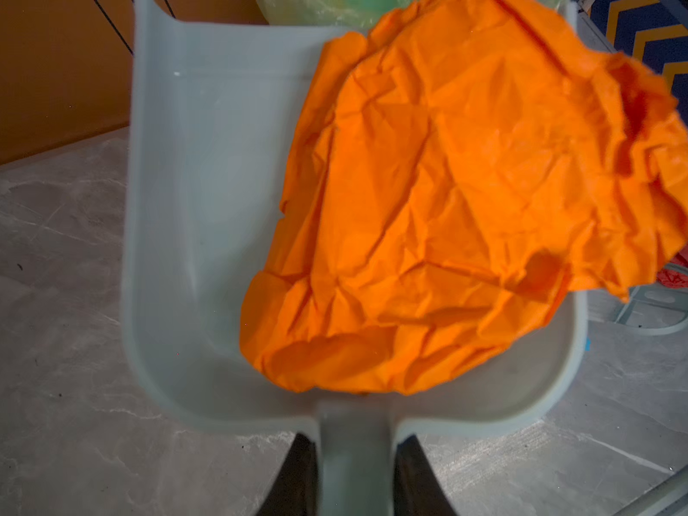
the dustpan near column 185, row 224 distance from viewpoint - 0.10 m
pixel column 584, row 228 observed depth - 0.07 m
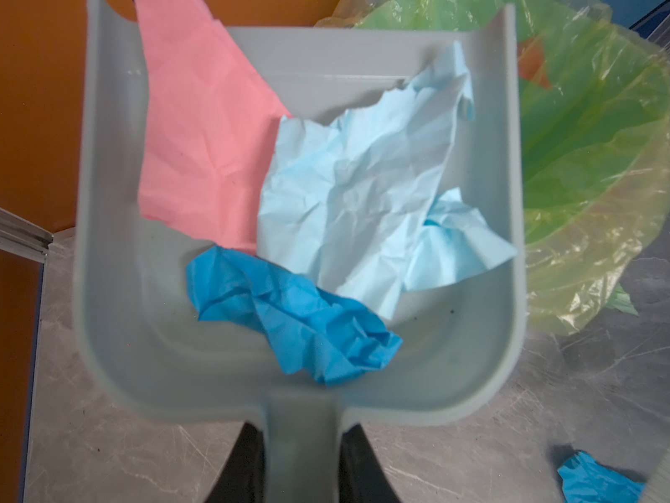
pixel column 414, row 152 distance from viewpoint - 0.10 m
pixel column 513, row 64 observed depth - 0.10 m
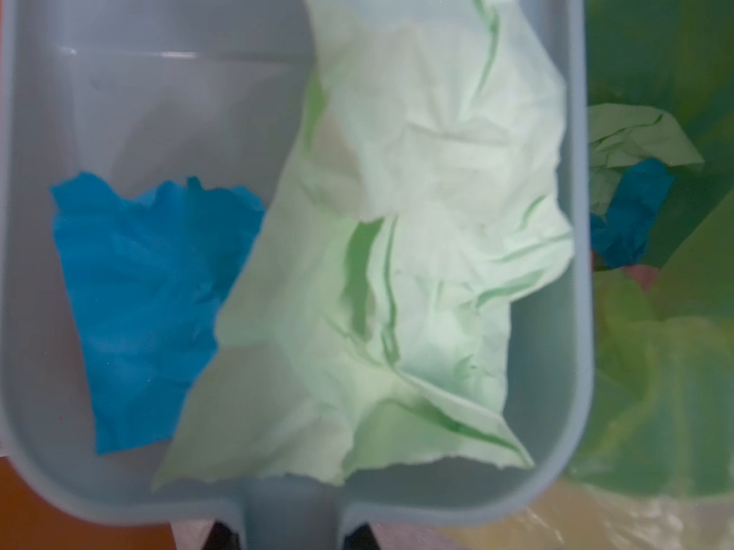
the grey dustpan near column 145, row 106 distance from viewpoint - 0.09 m
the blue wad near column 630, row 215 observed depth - 0.29 m
